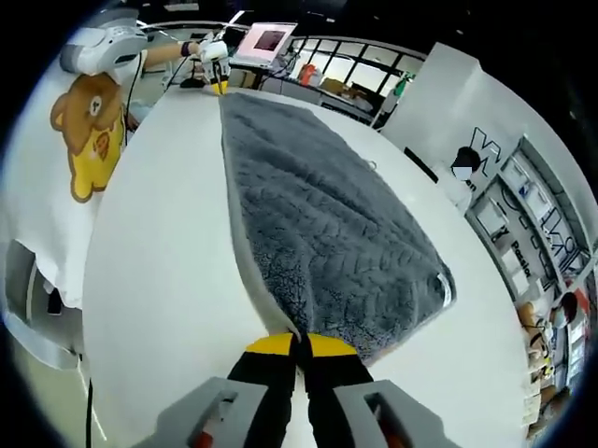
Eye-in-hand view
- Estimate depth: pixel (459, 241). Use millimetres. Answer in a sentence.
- The estimated depth of pixel (459, 241) from the camera is 431 mm.
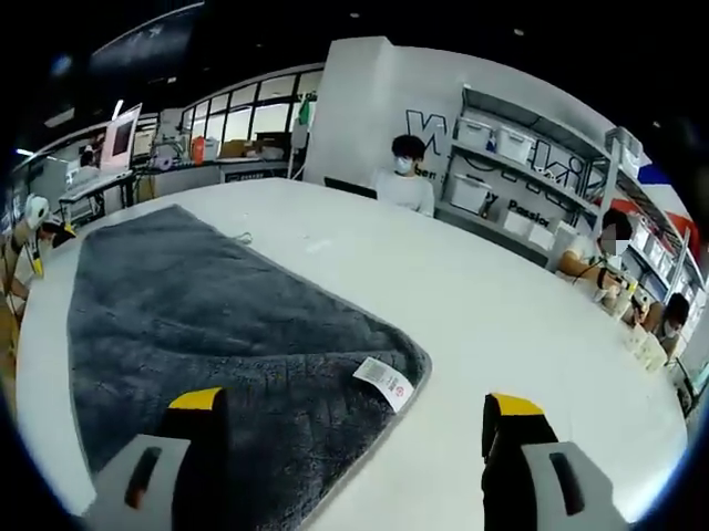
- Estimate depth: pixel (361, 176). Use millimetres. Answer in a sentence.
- The estimated depth of pixel (361, 176) from the camera is 2370 mm.
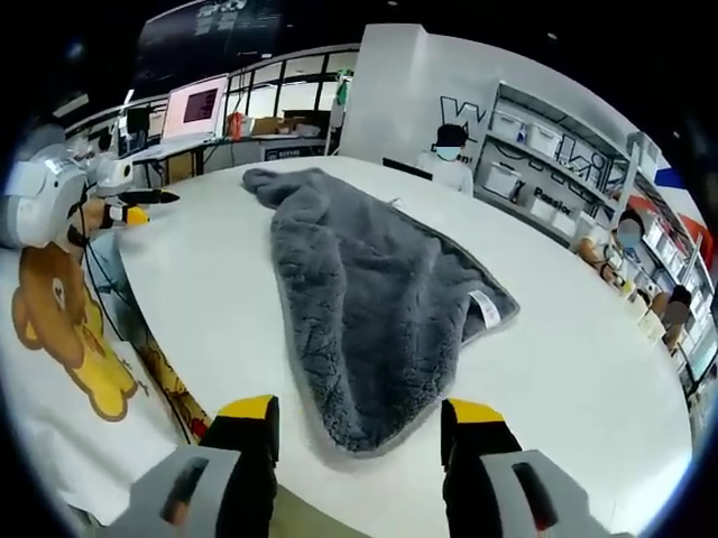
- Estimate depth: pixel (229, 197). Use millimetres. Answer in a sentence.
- The estimated depth of pixel (229, 197) from the camera is 472 mm.
